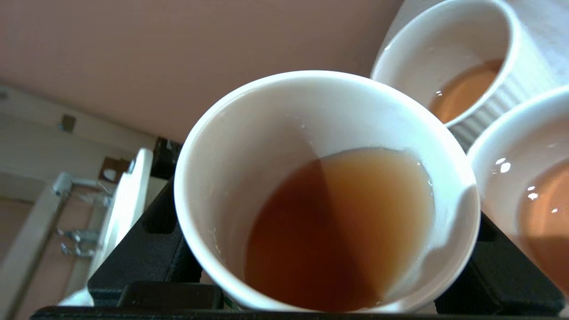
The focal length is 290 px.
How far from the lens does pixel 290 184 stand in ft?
0.475

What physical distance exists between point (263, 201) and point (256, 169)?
20 mm

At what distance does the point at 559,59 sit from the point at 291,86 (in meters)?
0.243

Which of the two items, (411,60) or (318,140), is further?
(411,60)

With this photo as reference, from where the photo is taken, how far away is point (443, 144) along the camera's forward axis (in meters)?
0.095

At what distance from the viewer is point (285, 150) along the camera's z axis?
0.134 metres

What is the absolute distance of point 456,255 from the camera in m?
0.078

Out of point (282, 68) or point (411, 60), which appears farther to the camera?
point (282, 68)

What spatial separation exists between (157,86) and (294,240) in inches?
13.97

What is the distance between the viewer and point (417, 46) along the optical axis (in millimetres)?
224

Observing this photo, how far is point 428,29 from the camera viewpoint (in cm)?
21.5

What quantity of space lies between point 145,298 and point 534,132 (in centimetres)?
18.3

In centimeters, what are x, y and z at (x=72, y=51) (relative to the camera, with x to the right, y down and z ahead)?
(-25.9, -13.7, 35.3)

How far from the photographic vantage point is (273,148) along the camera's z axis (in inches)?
5.13

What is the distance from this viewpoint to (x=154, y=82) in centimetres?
39.9

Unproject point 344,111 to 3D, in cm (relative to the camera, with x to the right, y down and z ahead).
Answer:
(2.5, -2.1, 11.9)

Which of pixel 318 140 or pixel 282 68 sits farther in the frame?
pixel 282 68

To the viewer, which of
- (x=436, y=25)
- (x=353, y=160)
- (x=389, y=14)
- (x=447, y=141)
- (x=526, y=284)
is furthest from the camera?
(x=389, y=14)

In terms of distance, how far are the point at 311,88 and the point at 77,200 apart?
160.8 cm

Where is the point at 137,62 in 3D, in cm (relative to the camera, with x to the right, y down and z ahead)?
(-19.1, -13.2, 37.7)

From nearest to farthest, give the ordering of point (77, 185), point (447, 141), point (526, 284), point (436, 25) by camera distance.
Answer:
point (526, 284), point (447, 141), point (436, 25), point (77, 185)

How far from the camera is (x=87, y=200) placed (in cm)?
137.9

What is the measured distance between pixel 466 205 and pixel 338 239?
6.2cm
